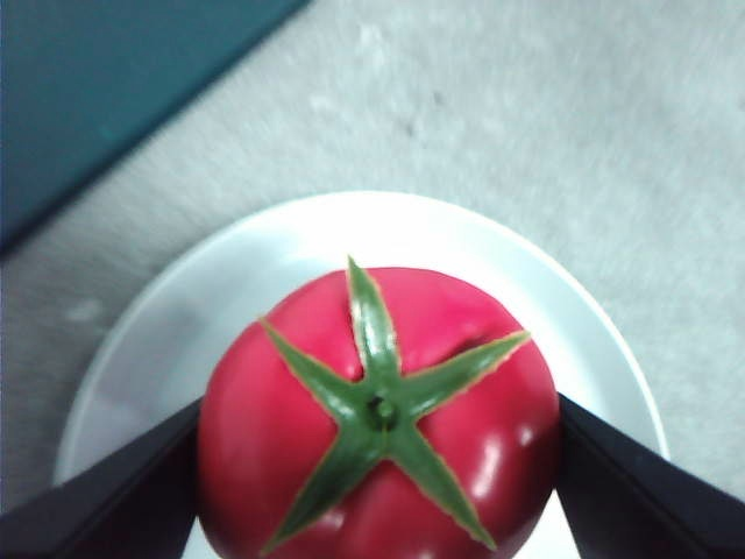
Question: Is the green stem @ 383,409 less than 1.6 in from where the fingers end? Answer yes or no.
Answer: Yes

